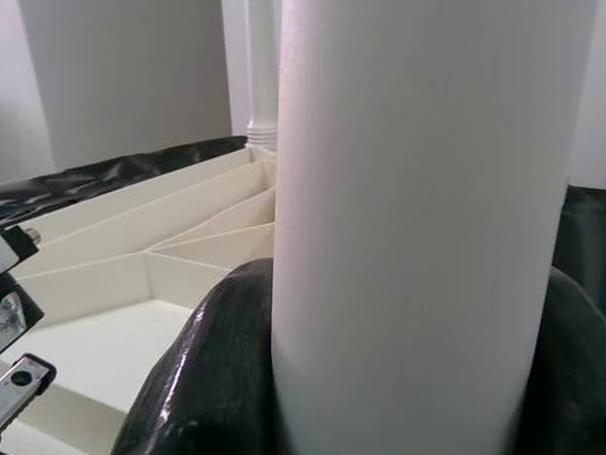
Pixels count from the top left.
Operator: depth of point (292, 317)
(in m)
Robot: Looks like 0.061 metres.
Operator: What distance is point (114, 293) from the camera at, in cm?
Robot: That's 32.4 centimetres.
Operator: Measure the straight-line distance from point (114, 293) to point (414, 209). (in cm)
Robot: I get 30.5 centimetres.
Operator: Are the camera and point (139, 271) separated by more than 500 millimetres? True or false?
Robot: false
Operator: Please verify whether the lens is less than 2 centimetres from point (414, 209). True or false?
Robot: false
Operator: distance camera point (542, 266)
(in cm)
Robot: Roughly 5.7 centimetres from the viewpoint.
